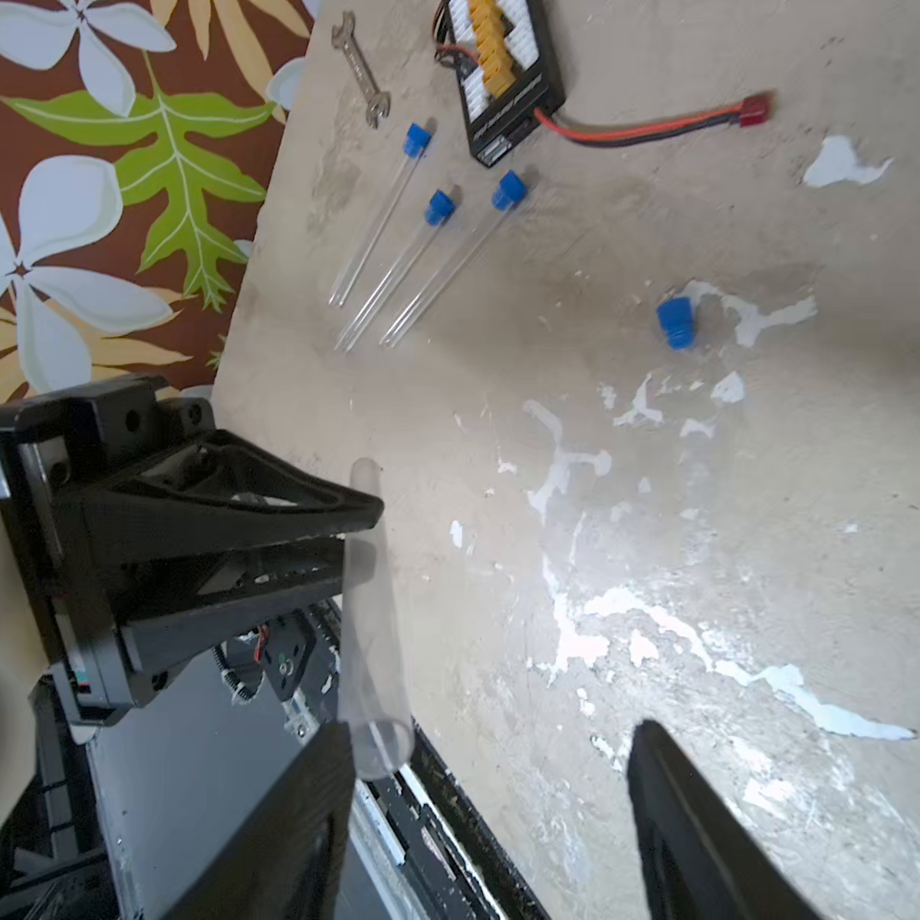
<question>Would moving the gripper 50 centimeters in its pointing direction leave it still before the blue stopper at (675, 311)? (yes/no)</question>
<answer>No.</answer>
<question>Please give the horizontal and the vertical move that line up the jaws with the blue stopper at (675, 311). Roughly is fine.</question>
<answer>9 centimeters right and 4 centimeters up, roughly.</answer>
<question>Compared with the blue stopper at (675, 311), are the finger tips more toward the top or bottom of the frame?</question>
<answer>The finger tips are closer to the bottom edge than the blue stopper at (675, 311).</answer>
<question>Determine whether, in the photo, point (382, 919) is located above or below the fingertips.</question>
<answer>In the photo, point (382, 919) is below the fingertips.</answer>
